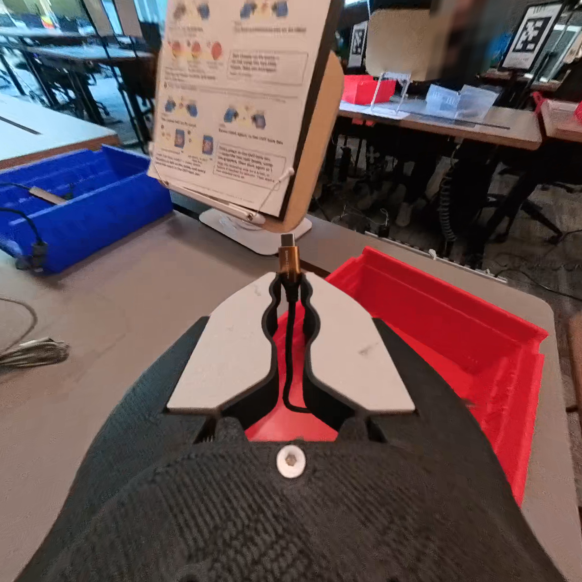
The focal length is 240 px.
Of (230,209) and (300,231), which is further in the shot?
(300,231)

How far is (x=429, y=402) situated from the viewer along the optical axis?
66 millimetres

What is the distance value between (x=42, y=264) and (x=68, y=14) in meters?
6.97

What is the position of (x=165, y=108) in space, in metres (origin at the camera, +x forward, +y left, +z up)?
(0.422, 0.218, 0.316)

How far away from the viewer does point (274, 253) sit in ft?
1.58

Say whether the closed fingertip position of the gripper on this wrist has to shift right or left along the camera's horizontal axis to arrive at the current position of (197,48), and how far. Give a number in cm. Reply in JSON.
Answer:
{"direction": "left", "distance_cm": 14.4}

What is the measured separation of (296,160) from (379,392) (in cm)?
35.1

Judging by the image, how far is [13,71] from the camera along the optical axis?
12.820 ft

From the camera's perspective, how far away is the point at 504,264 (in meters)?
1.58

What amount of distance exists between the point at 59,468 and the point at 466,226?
2.20 meters

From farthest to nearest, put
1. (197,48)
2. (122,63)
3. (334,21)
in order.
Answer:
(122,63) > (197,48) > (334,21)

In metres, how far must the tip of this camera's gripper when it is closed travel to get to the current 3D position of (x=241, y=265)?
0.33

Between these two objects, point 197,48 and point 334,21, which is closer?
point 334,21

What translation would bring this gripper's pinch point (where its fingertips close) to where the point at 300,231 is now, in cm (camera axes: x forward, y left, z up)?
(39.3, -2.1, 12.3)

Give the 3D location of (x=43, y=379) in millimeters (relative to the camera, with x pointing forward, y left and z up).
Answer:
(301, 306, -109)

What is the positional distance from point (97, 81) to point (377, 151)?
5787 millimetres

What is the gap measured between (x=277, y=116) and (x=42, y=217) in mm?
384

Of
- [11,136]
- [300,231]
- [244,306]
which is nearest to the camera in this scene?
[244,306]

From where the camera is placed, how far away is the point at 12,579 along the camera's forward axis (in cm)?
19.3

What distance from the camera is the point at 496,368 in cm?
28.1

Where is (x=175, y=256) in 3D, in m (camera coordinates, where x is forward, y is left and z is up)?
(0.469, 0.221, 0.065)

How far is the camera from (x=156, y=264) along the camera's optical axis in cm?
45.3

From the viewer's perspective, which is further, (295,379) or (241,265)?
(241,265)

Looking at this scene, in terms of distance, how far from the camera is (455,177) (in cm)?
135.8

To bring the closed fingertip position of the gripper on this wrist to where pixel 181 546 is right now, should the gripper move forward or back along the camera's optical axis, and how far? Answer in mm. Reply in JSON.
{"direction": "back", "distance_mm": 105}

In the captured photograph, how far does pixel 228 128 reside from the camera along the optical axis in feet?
1.24
